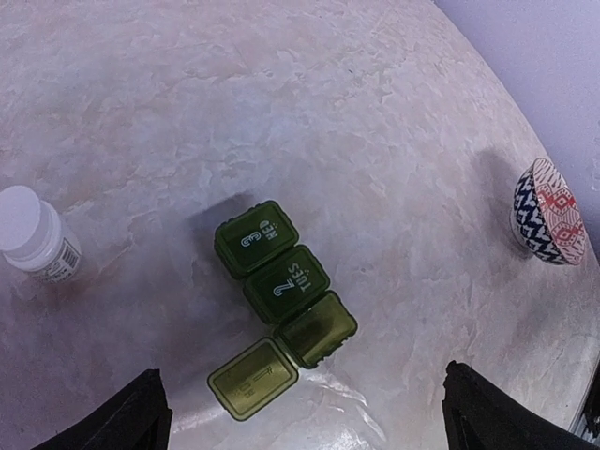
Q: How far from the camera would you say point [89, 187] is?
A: 16.8 cm
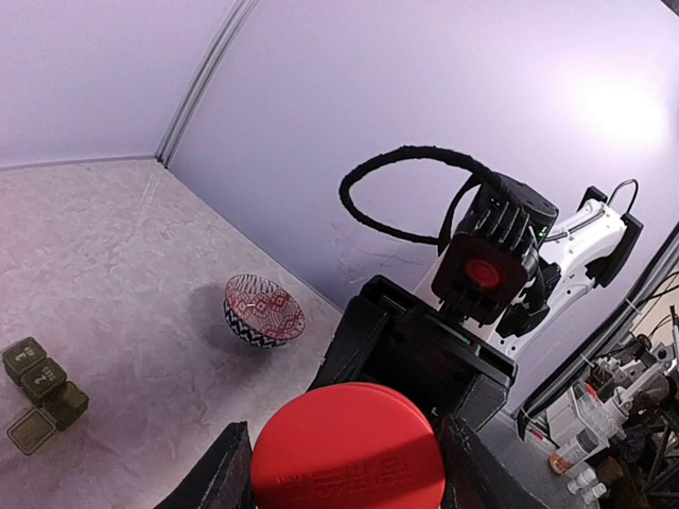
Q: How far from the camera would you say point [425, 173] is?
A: 67.3 cm
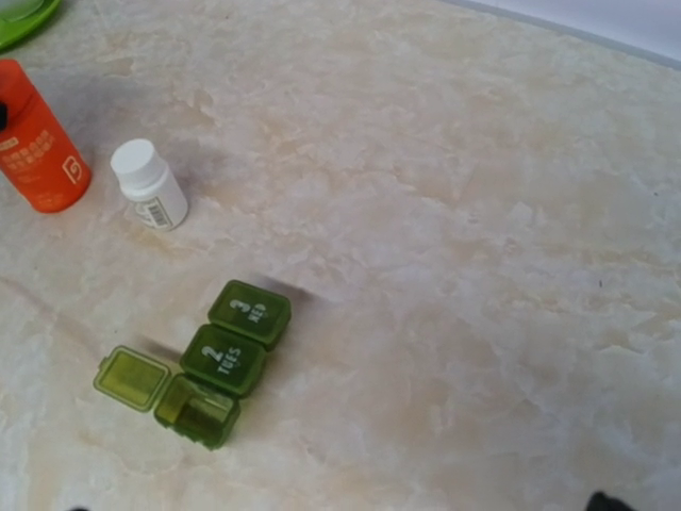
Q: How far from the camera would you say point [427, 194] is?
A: 34.9 cm
